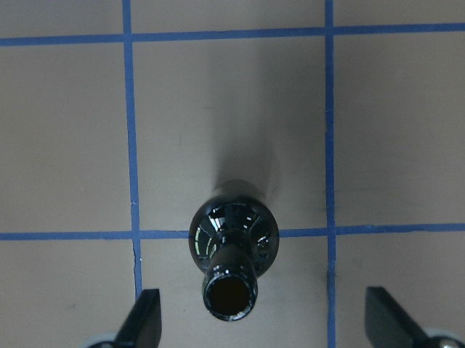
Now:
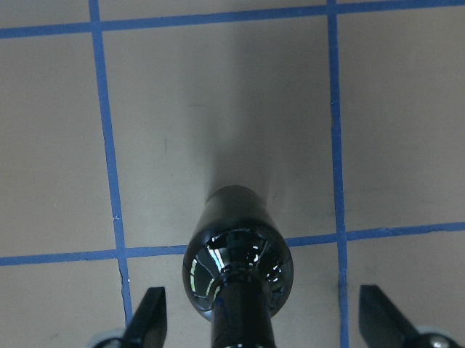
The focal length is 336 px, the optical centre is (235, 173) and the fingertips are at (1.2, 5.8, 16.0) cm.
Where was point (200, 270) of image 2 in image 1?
[203, 236]
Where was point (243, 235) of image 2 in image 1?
[240, 209]
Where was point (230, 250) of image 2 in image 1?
[228, 219]
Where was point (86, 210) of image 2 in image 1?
[108, 195]
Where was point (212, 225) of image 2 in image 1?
[214, 200]
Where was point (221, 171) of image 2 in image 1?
[227, 166]
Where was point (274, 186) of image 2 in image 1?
[273, 182]
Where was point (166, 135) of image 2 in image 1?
[181, 133]
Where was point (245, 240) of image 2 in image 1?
[241, 212]
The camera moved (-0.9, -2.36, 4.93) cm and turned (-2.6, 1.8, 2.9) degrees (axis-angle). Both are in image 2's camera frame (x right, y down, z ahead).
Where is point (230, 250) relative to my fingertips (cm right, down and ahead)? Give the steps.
Match in image 1: (228, 219)
Lens distortion: small
Without the rotation = (228, 219) rotated by (2.6, -1.8, -2.9) degrees = (219, 204)
Shift in y = 204 - 250 = -46 px
Pixels from centre = 204 - 173 = 31 px
Depth = (focal length * move down - pixels from centre * move ahead) / shift = (336 * (-2.36) - 31 * 4.93) / (-46) = (-792.96 - 152.83) / (-46) = -945.79 / (-46) = 20.6 cm
Right of the camera = (x - centre x) * depth / focal length = (230 - 235) * 20.6 / 336 = -0.3 cm
Down from the camera = (y - centre y) * depth / focal length = (250 - 173) * 20.6 / 336 = 4.7 cm
From the fingertips = (right, down, depth) - fingertips = (-0.3, 4.7, 20.6) - (1.2, 5.8, 16.0) = (-1.5, -1.1, 4.6) cm
Would the fingertips close on that exact spot? no
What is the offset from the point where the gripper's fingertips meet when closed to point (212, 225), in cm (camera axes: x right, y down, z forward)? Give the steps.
Match in image 1: (214, 200)
Lens distortion: small
Without the rotation = (214, 200) rotated by (2.6, -1.8, -2.9) degrees = (204, 186)
Shift in y = 186 - 225 = -39 px
Pixels from centre = 186 - 173 = 13 px
Depth = (focal length * move down - pixels from centre * move ahead) / shift = (336 * (-2.36) - 13 * 4.93) / (-39) = (-792.96 - 64.09) / (-39) = -857.05 / (-39) = 22.0 cm
Right of the camera = (x - centre x) * depth / focal length = (212 - 235) * 22.0 / 336 = -1.5 cm
Down from the camera = (y - centre y) * depth / focal length = (225 - 173) * 22.0 / 336 = 3.4 cm
From the fingertips = (right, down, depth) - fingertips = (-1.5, 3.4, 22.0) - (1.2, 5.8, 16.0) = (-2.7, -2.4, 6.0) cm
Would the fingertips close on that exact spot? no
